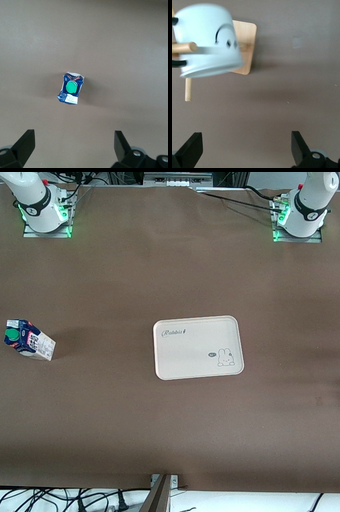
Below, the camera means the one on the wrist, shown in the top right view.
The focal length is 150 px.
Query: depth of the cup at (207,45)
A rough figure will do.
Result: I'd say 20 centimetres.
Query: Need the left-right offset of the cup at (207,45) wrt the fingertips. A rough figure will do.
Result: Best guess: 5 centimetres to the left.
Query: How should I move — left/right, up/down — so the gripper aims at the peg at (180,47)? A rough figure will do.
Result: 7 centimetres to the left and 9 centimetres up to line up with the peg at (180,47).
